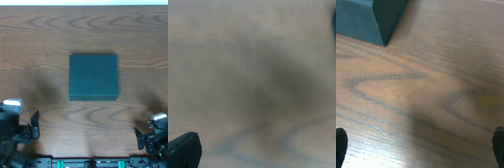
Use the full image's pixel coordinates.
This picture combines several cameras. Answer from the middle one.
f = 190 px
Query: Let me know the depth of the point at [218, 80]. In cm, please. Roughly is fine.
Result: Maybe 38 centimeters.
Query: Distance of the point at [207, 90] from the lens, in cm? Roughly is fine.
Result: Depth: 38 centimeters.
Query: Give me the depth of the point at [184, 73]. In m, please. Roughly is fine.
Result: Roughly 0.40 meters from the viewpoint.
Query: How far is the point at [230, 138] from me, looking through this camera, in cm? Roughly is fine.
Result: Close to 33 centimeters.
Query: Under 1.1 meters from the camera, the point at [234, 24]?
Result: yes
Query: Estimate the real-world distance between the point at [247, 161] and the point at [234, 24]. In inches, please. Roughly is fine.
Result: ~11 inches
